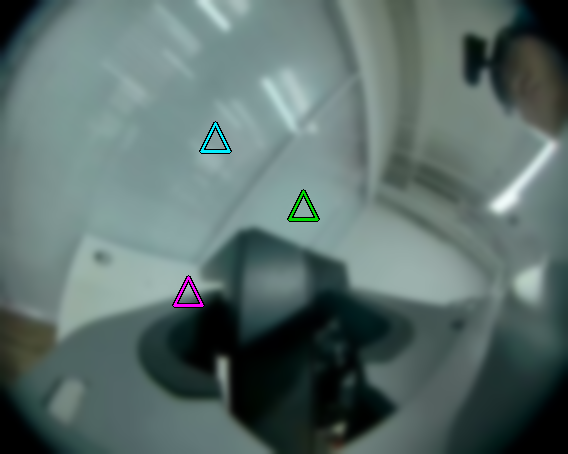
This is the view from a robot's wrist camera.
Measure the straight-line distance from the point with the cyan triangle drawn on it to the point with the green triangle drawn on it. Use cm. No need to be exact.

77

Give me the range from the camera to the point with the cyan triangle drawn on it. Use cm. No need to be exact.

45

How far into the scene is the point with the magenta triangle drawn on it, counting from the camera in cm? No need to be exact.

48

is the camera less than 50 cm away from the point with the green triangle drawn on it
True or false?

False

